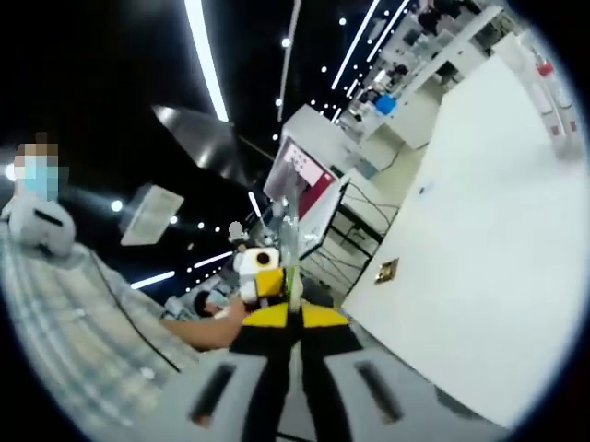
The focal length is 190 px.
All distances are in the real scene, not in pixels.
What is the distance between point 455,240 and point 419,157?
2646 millimetres

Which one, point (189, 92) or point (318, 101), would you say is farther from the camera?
point (318, 101)

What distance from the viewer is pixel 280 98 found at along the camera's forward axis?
135.16 inches

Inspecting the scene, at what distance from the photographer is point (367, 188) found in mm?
1970

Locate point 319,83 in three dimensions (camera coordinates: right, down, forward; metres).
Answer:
(0.641, -3.654, 4.215)

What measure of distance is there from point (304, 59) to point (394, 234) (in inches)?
165.61

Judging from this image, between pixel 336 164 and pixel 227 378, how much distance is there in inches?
179.98

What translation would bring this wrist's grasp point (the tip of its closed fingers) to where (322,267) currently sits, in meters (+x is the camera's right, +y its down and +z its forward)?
(0.241, 0.398, 1.653)

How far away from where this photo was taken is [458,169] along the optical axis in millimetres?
343

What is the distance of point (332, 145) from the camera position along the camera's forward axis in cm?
429.5

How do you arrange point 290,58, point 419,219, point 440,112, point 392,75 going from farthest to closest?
point 392,75 → point 290,58 → point 440,112 → point 419,219

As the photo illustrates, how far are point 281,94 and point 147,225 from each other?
11.257ft

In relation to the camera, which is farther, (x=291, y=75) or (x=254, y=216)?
(x=254, y=216)

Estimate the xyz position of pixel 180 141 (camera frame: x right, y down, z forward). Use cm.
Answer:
(-50.8, -34.5, 69.2)

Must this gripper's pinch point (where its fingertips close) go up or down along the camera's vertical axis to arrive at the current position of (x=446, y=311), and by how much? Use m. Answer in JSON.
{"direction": "down", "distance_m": 0.075}

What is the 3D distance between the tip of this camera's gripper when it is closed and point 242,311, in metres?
0.196

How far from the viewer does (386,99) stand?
229.6 cm

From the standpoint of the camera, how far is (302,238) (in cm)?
63.2

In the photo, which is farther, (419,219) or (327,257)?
(327,257)

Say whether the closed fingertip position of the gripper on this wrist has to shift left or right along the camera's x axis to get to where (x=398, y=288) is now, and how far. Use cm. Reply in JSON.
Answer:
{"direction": "right", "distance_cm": 19.2}

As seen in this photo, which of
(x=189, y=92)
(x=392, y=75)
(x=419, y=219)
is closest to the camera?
(x=419, y=219)

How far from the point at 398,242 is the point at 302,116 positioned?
481.0cm

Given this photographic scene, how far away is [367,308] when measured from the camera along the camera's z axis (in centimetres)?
37.0

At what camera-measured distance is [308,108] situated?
4.423m

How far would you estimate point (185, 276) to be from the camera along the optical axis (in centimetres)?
481.8

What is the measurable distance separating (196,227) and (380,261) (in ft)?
15.368

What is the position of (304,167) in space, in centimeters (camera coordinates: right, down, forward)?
(3.1, -18.0, 64.6)
